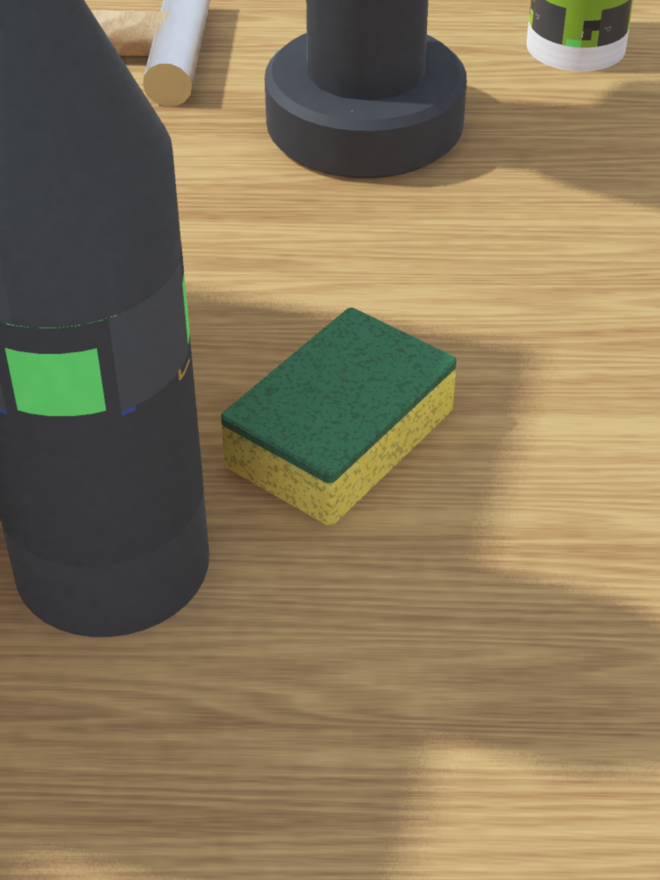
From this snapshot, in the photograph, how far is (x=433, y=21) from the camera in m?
0.880

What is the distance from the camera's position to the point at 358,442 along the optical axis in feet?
1.904

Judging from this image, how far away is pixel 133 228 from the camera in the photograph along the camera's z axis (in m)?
0.435

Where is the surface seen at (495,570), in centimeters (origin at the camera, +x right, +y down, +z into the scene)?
(6.4, 5.1, 57.4)

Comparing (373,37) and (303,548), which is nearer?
(303,548)

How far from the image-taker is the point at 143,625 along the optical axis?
551 mm

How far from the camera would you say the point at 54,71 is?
1.335ft

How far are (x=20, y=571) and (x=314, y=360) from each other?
15.2 cm

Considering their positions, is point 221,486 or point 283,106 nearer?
point 221,486

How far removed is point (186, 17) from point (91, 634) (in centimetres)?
42.0

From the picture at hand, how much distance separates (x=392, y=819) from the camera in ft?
1.625

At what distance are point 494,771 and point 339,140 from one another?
1.177ft

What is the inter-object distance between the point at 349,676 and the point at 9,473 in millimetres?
143

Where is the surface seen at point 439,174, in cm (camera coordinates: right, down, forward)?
(5.7, -13.8, 76.6)

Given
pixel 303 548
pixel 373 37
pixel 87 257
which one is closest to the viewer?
pixel 87 257

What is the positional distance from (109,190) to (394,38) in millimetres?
346

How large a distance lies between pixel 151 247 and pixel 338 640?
177 millimetres

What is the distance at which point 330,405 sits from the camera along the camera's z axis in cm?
59.6

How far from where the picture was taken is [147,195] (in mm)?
434

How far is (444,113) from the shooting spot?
2.470 feet

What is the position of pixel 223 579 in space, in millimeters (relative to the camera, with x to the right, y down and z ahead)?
(-41, 54, 571)

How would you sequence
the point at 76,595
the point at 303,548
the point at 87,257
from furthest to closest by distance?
the point at 303,548, the point at 76,595, the point at 87,257
